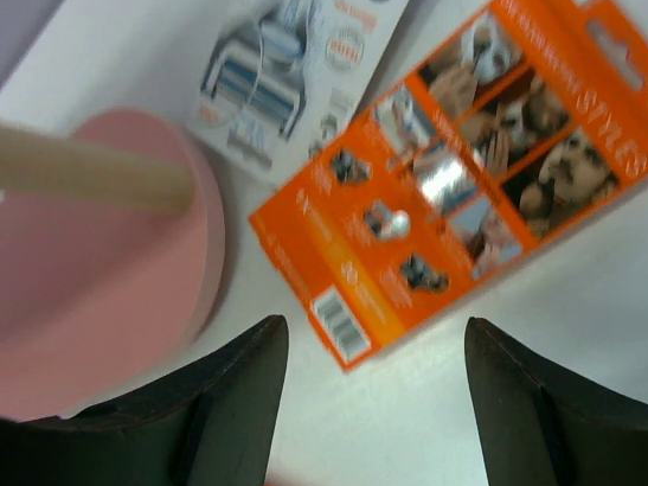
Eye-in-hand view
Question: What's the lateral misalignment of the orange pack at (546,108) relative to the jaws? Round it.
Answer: right 7 centimetres

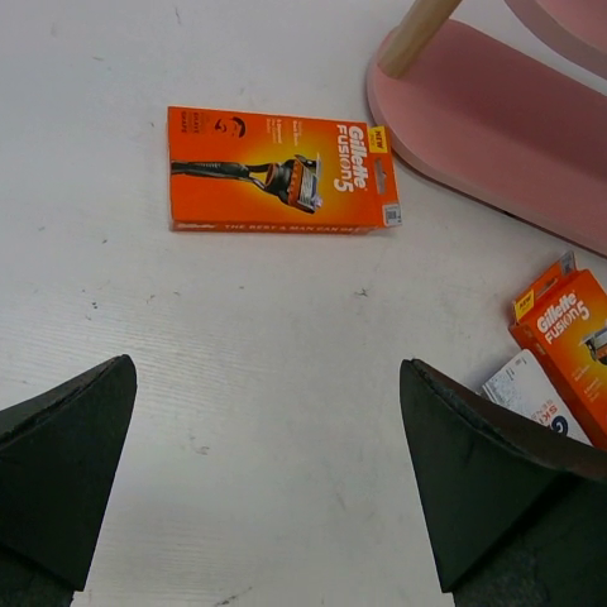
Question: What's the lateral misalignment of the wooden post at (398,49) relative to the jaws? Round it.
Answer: right 10 centimetres

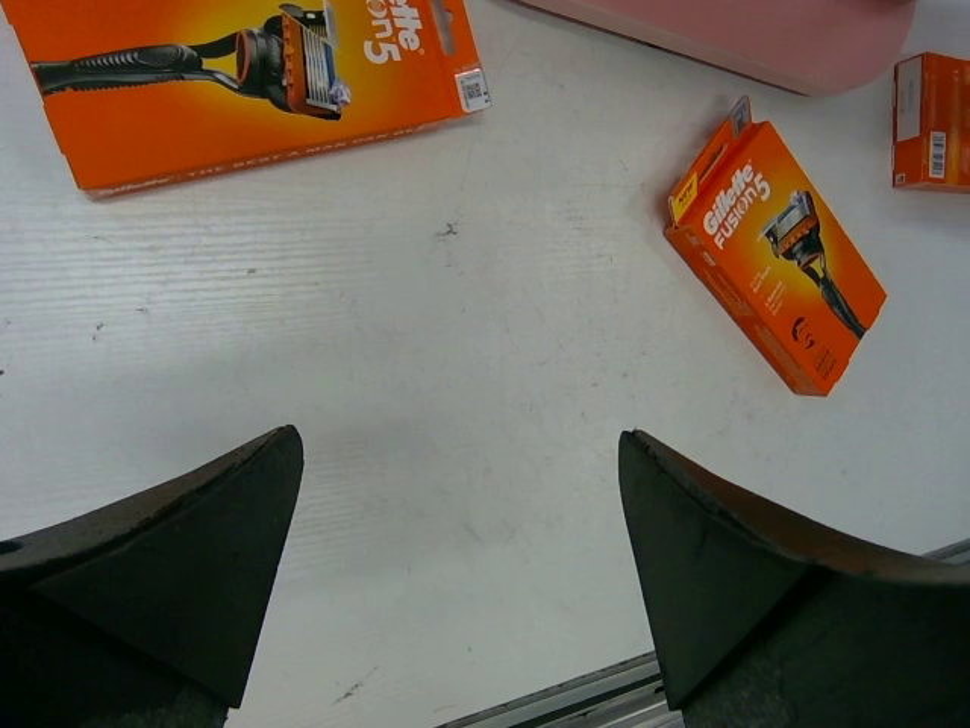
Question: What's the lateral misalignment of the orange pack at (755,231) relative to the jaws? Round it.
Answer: right 18 centimetres

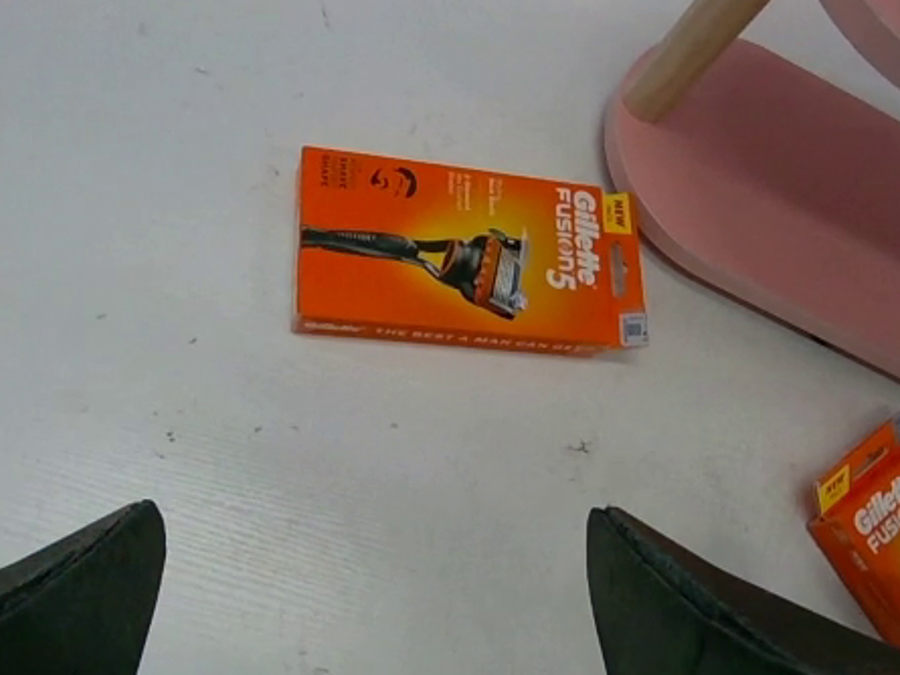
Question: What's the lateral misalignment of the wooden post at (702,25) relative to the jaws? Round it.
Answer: right 16 centimetres

